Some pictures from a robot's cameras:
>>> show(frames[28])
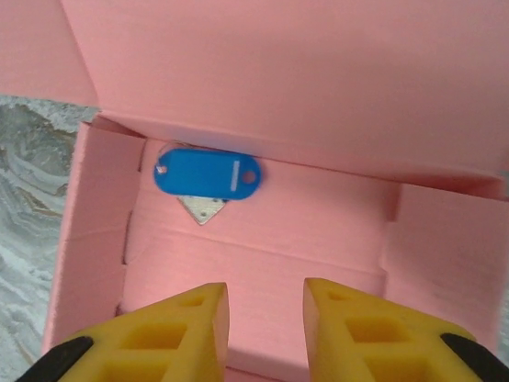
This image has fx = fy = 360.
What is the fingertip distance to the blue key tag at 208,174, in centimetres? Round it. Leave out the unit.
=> 8
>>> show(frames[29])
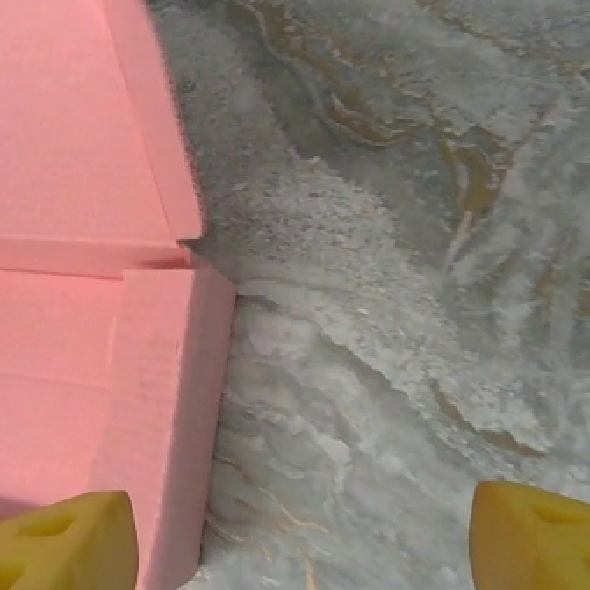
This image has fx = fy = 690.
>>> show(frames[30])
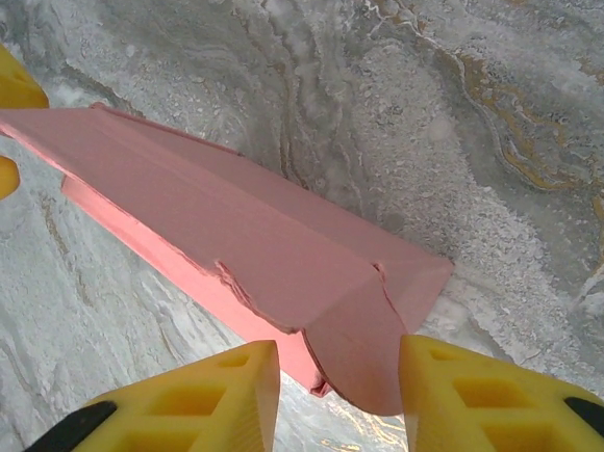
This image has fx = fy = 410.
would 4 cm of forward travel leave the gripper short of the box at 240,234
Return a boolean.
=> False
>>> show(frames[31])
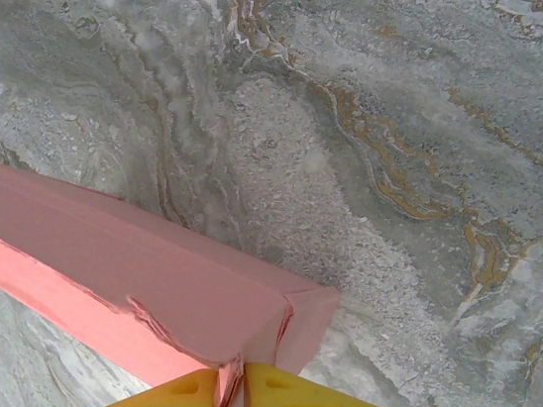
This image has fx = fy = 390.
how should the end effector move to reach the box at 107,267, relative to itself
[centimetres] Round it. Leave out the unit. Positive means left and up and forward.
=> (4, 1, 3)
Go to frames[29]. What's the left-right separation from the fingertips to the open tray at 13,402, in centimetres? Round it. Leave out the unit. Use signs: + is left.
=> 11
